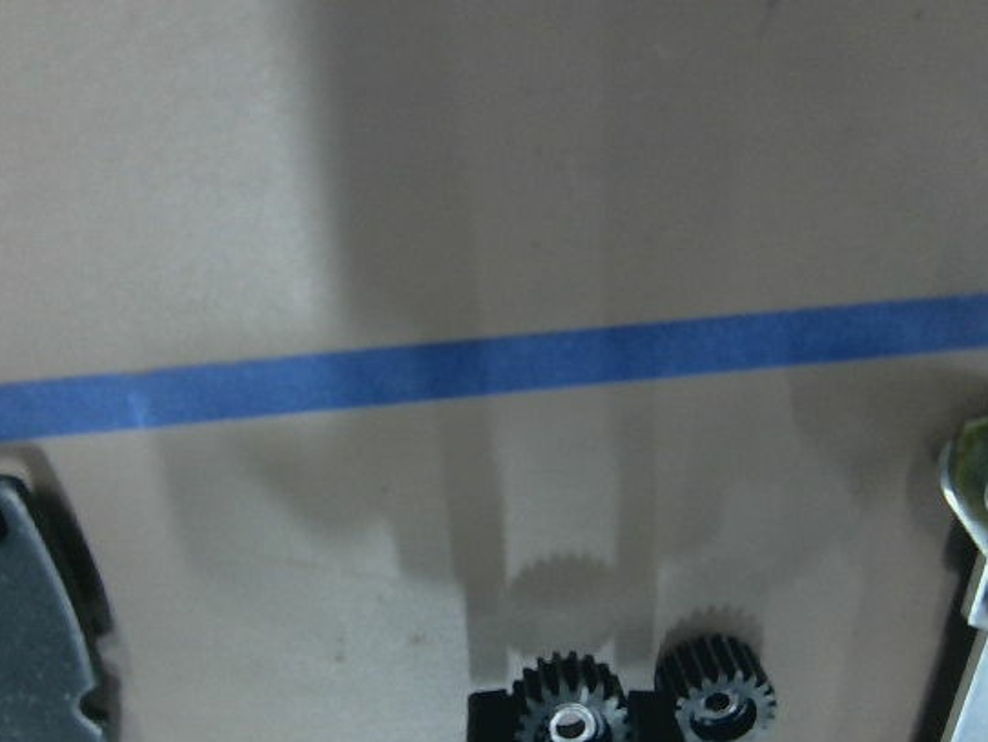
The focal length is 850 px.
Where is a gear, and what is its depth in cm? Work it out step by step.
Pixel: (573, 737)
Endpoints: (517, 721), (628, 718)
Apparent size = √((628 − 517)² + (721 − 718)²) = 111 px
Physical size ≈ 2.0 cm
Distance from the camera = focal length × physical size ÷ apparent size = 850 × 2.0 ÷ 111 = 15.3 cm
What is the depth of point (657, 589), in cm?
16.0
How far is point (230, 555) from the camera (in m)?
0.149
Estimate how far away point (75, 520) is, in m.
0.144
